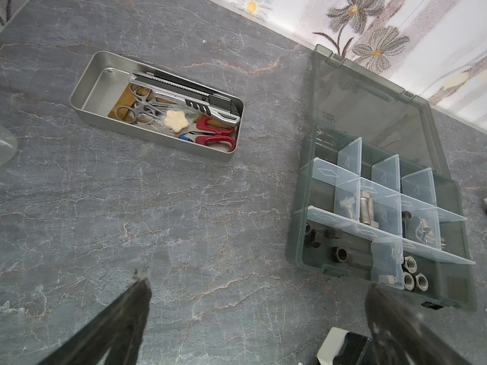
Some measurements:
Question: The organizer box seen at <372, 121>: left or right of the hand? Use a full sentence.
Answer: To bring the tool in line with the organizer box seen at <372, 121>, nudge it right.

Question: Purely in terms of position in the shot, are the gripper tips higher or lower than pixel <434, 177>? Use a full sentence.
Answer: The gripper tips are lower in the shot.

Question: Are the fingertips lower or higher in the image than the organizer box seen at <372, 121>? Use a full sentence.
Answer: The fingertips are lower in the image.

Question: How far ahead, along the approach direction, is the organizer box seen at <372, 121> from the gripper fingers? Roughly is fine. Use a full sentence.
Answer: The forward offset of the organizer box seen at <372, 121> from the gripper's fingertips along the approach axis is 36 centimeters.

